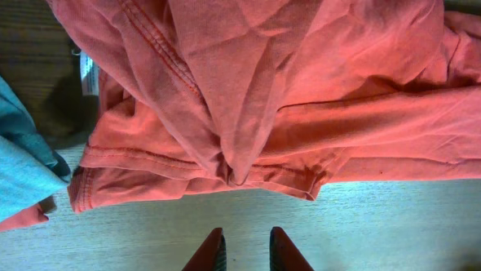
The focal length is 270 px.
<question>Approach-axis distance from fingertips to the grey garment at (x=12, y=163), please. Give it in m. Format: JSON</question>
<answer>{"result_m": 0.053}</answer>
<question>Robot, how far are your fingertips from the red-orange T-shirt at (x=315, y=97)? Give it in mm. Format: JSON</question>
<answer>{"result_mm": 129}</answer>
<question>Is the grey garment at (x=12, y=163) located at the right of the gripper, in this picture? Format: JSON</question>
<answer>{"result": false}</answer>
